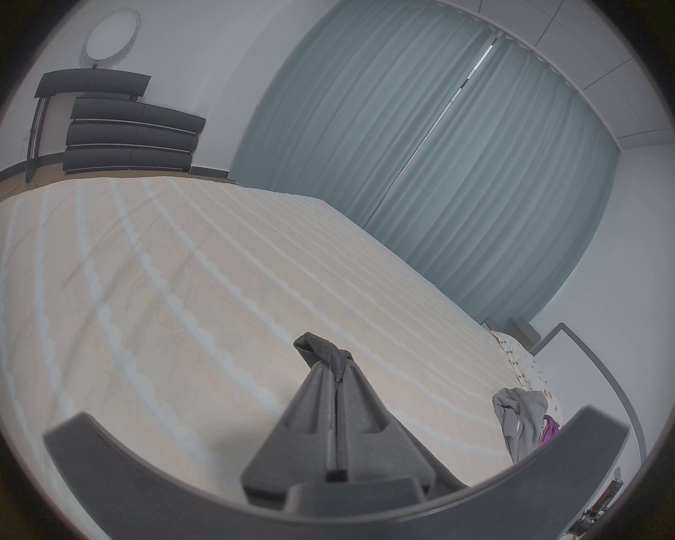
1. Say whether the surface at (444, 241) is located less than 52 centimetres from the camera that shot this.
No.
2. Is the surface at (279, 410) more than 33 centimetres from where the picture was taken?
No.
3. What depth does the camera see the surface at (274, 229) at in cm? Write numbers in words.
Forty-four centimetres.
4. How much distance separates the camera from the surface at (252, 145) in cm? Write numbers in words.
One hundred fifty-four centimetres.
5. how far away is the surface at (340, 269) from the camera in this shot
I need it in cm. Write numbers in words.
Forty-seven centimetres.
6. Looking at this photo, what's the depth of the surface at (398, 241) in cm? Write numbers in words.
One hundred thirty-five centimetres.
